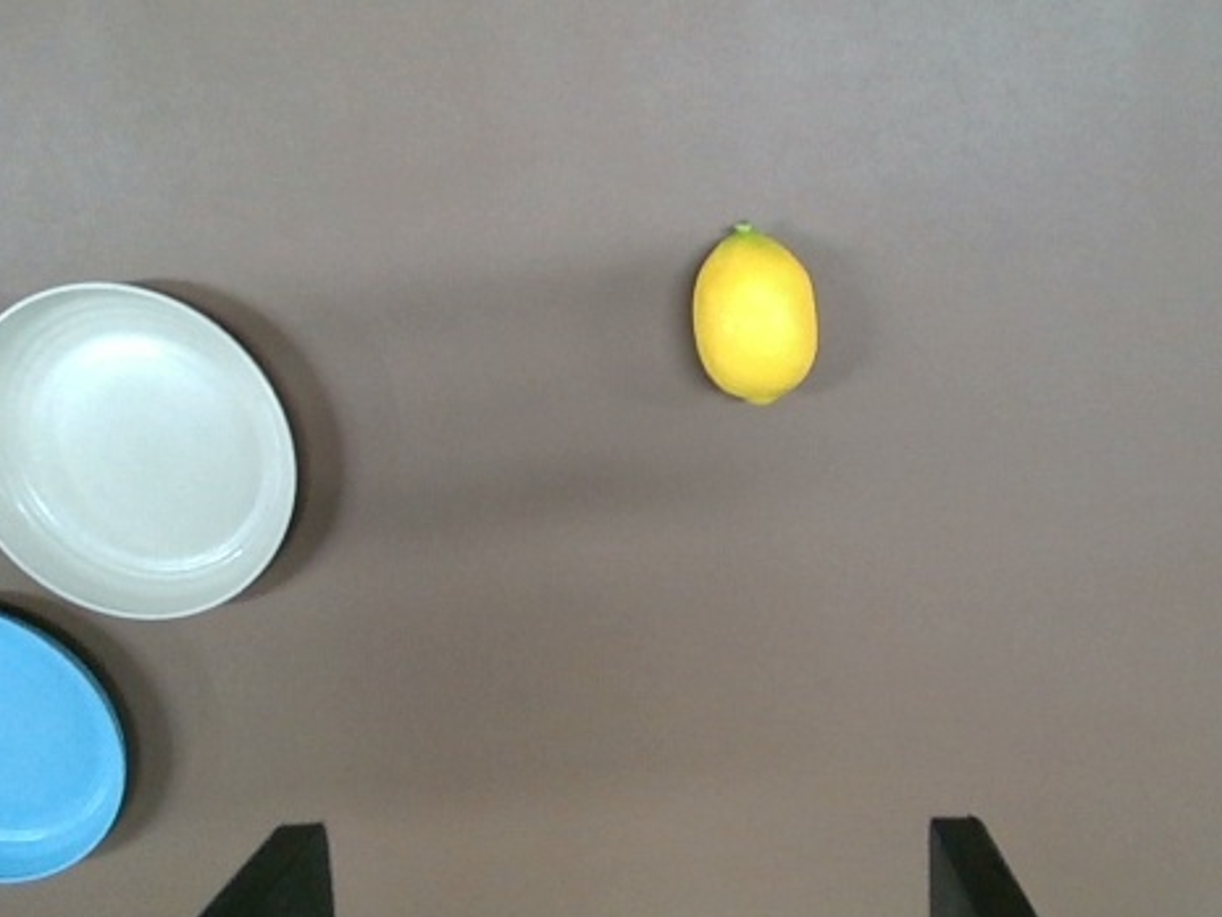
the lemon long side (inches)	4
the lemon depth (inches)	20
